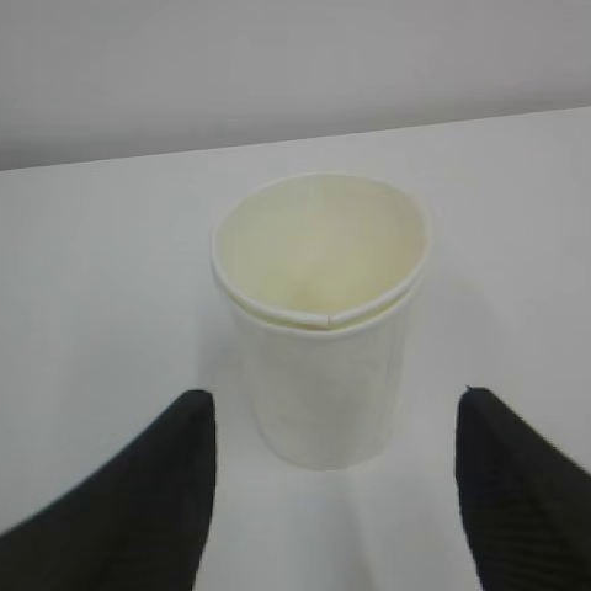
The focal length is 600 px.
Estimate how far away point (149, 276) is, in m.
0.309
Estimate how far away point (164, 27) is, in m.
0.379
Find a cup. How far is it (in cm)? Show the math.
Location: (319, 255)
Endpoints: (278, 453), (334, 174)
Size in the image = √((334 - 278)² + (453 - 174)²) = 285 px
Actual size ≈ 10.3 cm
Depth = focal length · actual size / size in the image = 600 · 10.3 / 285 = 21.7 cm
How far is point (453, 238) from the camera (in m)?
0.329
